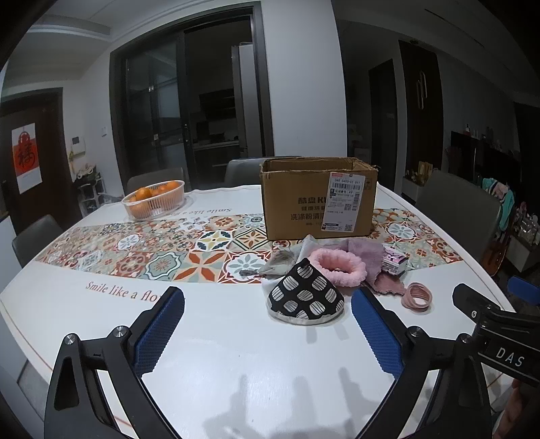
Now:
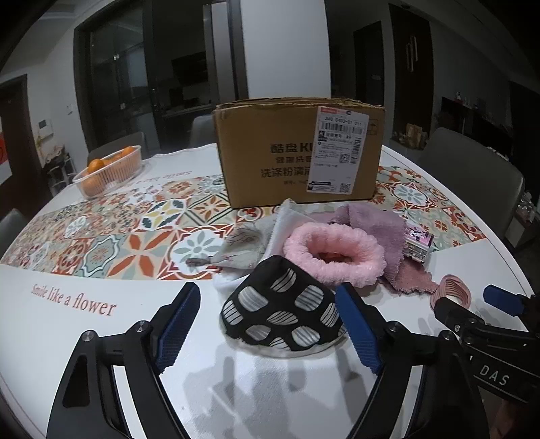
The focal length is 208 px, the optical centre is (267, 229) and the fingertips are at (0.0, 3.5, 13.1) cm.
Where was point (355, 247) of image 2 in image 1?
[347, 263]
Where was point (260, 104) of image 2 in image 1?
[292, 170]
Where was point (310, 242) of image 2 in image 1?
[321, 260]
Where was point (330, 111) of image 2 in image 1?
[338, 175]
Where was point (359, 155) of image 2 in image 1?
[358, 204]
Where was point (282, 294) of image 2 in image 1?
[305, 279]
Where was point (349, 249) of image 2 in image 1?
[344, 264]
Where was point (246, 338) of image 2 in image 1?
[283, 311]
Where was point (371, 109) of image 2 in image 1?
[367, 171]
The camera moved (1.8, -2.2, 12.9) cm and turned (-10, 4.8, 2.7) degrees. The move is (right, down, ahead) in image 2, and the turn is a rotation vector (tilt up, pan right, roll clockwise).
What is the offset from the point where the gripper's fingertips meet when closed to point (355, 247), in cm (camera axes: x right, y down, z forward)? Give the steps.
Match in image 1: (347, 263)
Lens distortion: too large to triangulate
Estimated depth ≈ 16.5 cm
Right of the camera ≈ 7.5 cm
Down from the camera ≈ 1.5 cm
From the fingertips = (right, down, depth) − fingertips = (7.5, 1.5, 16.5) − (0.0, 3.5, 13.1) = (7.5, -2.0, 3.4) cm
Between the fingers? no
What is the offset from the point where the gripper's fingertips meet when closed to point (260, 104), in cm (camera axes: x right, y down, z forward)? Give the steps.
Match in image 1: (292, 170)
Lens distortion: too large to triangulate
Estimated depth ≈ 21.3 cm
Right of the camera ≈ -0.8 cm
Down from the camera ≈ -14.7 cm
From the fingertips = (right, down, depth) − fingertips = (-0.8, -14.7, 21.3) − (0.0, 3.5, 13.1) = (-0.8, -18.2, 8.2) cm
Between the fingers? no
